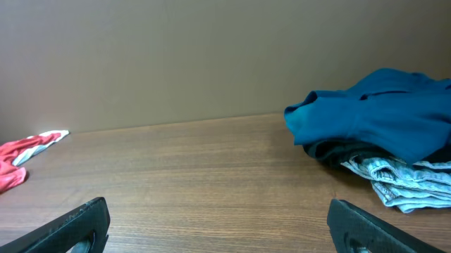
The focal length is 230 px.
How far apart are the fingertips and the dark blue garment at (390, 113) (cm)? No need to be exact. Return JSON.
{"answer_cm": 32}
